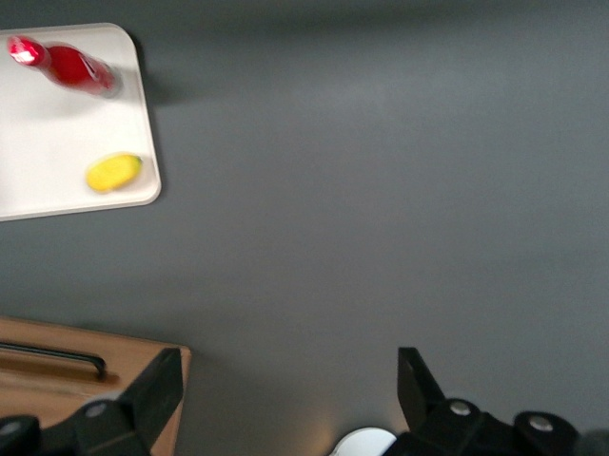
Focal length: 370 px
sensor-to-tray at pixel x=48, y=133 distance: 56.1 centimetres
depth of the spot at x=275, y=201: 62.1 centimetres
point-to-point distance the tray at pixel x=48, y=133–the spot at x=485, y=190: 73.1 centimetres
